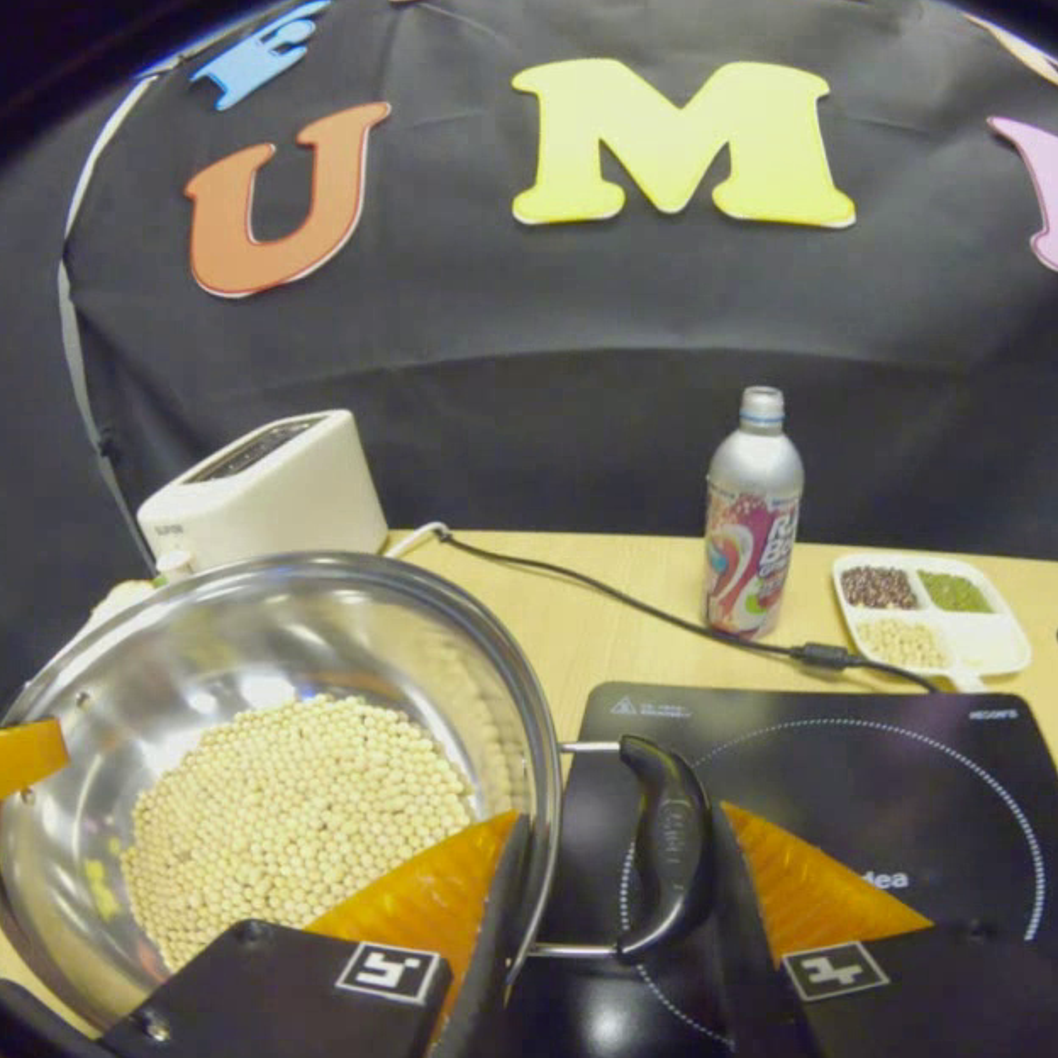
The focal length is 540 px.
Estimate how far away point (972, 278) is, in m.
0.392
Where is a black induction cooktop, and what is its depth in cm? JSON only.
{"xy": [875, 796], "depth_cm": 22.5}
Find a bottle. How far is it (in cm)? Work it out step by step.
Position in the image: (751, 516)
Edges: (705, 510), (800, 516)
Apparent size = √((800 - 705)² + (516 - 510)²) = 95 px
Actual size ≈ 6.5 cm
Depth = focal length × actual size / apparent size = 540 × 6.5 / 95 = 36.9 cm
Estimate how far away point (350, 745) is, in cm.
21.1
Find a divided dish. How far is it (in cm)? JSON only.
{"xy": [931, 595], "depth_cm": 41.5}
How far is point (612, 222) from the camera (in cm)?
44.0
